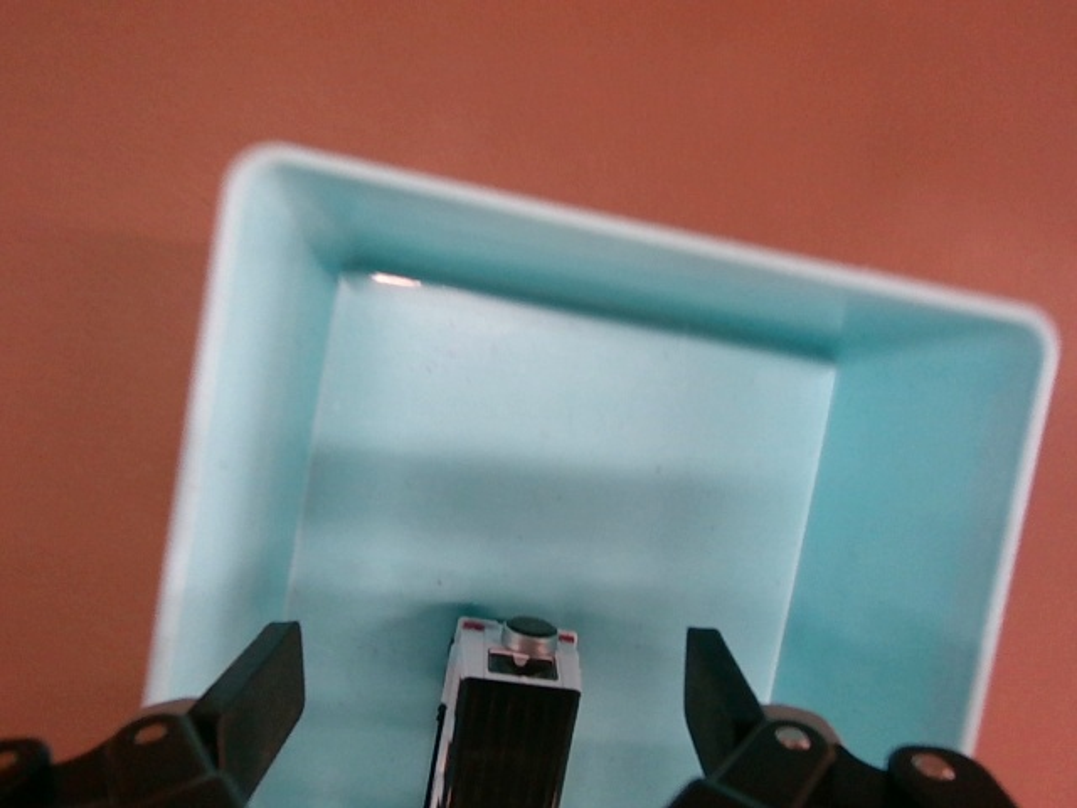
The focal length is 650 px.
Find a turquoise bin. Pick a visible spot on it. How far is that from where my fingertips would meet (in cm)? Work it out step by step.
Where the fingertips would meet: pixel (499, 643), depth ≈ 16.4 cm
Turquoise bin: pixel (480, 403), depth ≈ 27.2 cm
Forward = object depth - fingertip depth = 27.2 - 16.4 = 10.8 cm
Right of the fingertips ≈ -1.5 cm
Down from the fingertips ≈ -6.1 cm
Distance = √(forward² + right² + down²) = √(10.8² + (-1.5)² + (-6.1)²) = 12.5 cm
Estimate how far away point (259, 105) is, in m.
0.255
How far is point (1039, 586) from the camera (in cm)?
31.3
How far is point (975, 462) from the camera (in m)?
0.211
